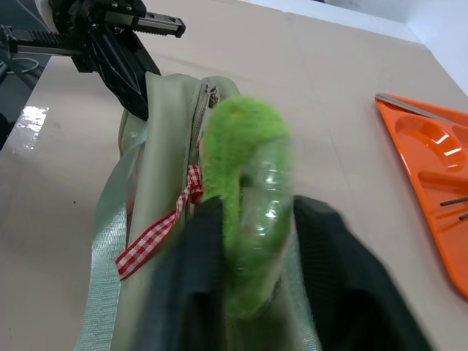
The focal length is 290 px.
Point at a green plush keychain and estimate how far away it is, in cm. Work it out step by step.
Pixel: (246, 151)
Endpoints: (245, 96), (248, 317)
Apparent size = √((248 - 245)² + (317 - 96)²) = 221 px
Actual size ≈ 7.4 cm
Distance = focal length × actual size / apparent size = 290 × 7.4 / 221 = 9.7 cm
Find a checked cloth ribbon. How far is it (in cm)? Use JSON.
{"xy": [139, 252], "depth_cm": 11.2}
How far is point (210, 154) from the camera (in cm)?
10.4
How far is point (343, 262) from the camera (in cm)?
6.6
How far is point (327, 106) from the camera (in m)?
0.47
